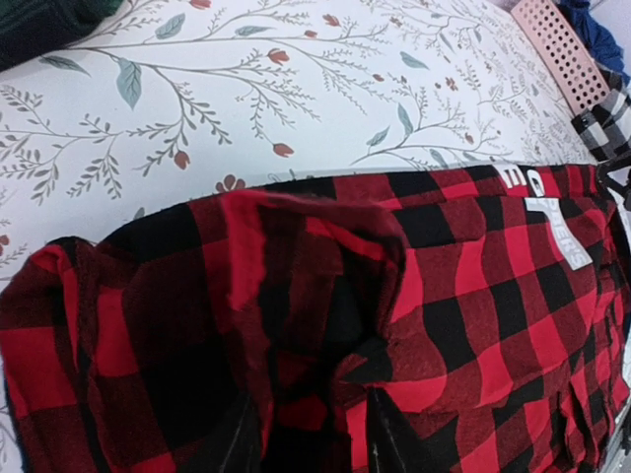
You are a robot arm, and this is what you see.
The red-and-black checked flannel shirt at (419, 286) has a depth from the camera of 17 cm.
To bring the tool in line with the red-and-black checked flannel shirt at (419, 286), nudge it right.
